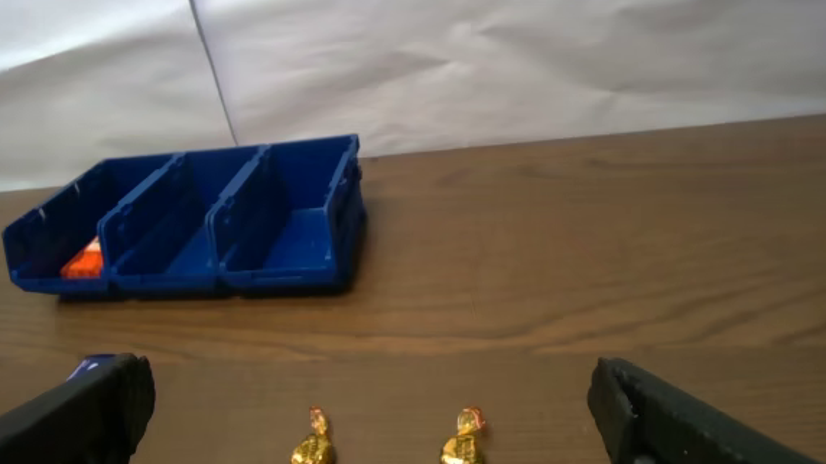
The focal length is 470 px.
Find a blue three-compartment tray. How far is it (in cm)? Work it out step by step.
Position in the image: (238, 218)
Endpoints: (5, 245), (364, 210)
Size in the image = √((364 - 5)² + (245 - 210)²) = 361 px
Actual size ≈ 31.8 cm
Distance from the camera = focal length · actual size / size in the image = 470 · 31.8 / 361 = 41.4 cm
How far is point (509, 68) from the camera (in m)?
0.547
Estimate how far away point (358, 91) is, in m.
0.572
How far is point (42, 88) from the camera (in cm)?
62.2
